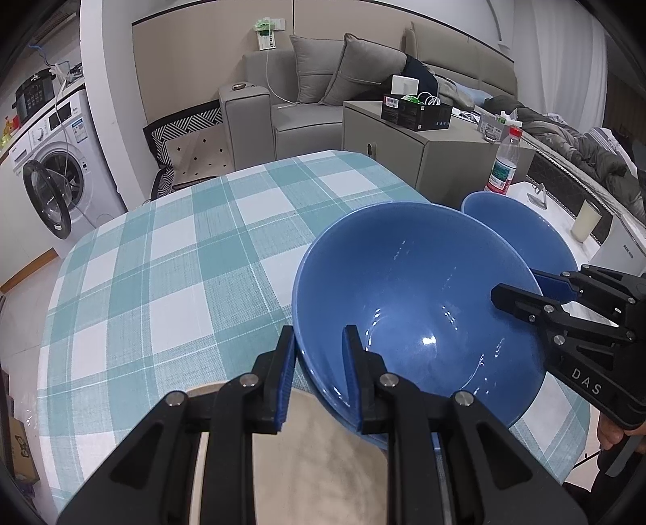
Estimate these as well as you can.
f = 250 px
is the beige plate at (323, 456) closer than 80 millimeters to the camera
no
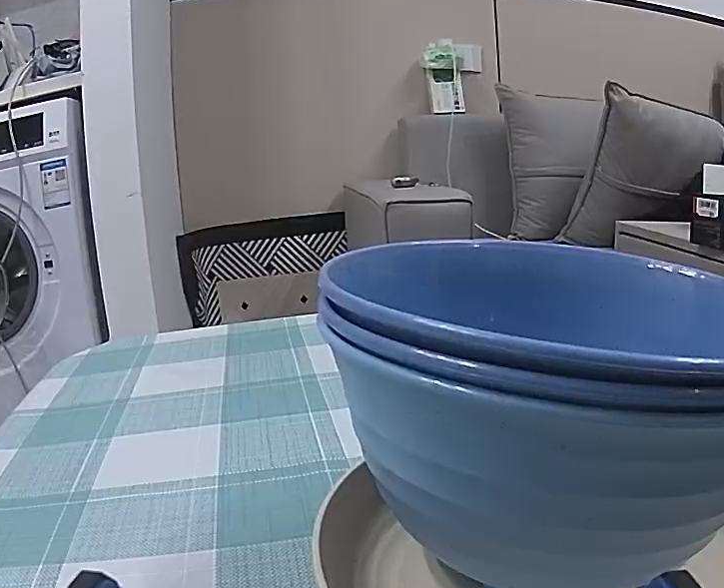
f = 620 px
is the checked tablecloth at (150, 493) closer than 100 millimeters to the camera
no
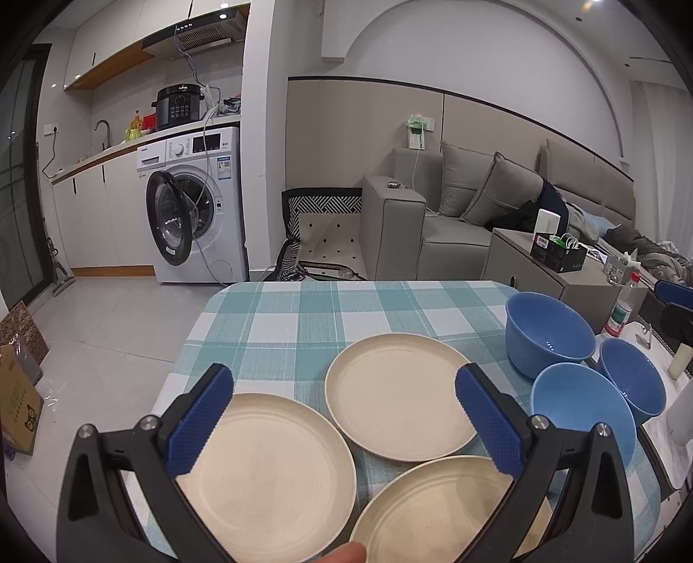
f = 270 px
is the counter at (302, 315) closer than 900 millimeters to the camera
yes
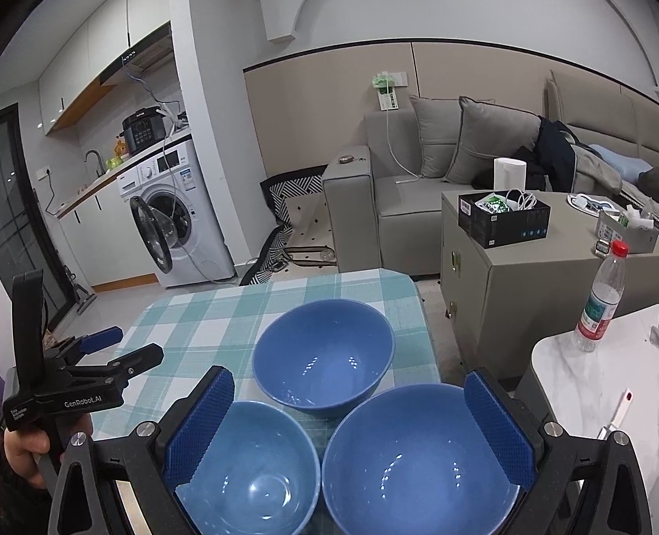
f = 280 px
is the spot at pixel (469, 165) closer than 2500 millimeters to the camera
yes
